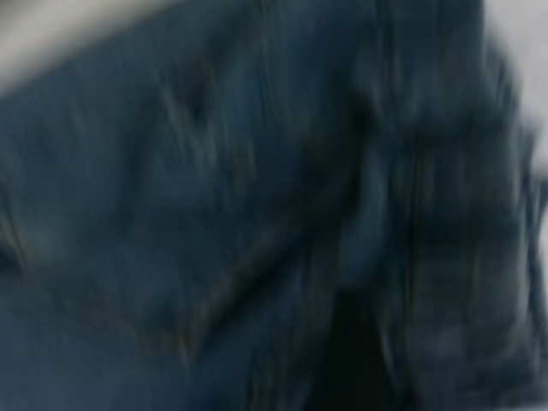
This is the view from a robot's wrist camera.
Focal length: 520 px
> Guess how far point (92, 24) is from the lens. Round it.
Measured from the camera, point (92, 24) is 30 cm away.
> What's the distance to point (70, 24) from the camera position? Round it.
As far as I can tell, point (70, 24) is 30 cm from the camera.
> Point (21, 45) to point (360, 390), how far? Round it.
A string stretched from point (21, 45) to point (360, 390) would measure 28 cm.
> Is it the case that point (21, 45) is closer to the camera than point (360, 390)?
No.
